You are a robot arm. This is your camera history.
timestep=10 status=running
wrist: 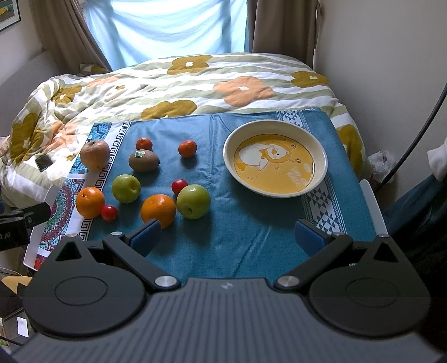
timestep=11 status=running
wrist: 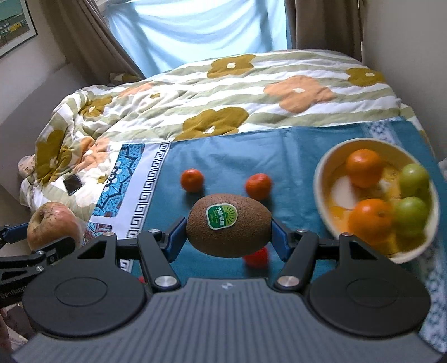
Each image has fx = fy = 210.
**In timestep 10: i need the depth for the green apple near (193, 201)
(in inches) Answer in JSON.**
{"estimate_in": 12.3}

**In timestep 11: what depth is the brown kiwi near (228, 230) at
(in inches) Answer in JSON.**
{"estimate_in": 4.7}

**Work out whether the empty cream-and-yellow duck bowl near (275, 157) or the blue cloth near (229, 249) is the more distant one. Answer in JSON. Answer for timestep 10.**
{"estimate": "empty cream-and-yellow duck bowl"}

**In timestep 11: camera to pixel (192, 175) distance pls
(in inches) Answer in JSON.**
{"estimate_in": 12.3}

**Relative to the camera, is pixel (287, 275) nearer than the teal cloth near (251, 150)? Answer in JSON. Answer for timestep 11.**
{"estimate": true}

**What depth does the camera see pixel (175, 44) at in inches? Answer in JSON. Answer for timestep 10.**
{"estimate_in": 55.9}

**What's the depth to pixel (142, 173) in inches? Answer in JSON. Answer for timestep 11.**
{"estimate_in": 15.1}

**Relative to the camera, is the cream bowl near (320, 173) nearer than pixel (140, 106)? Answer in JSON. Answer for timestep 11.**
{"estimate": true}

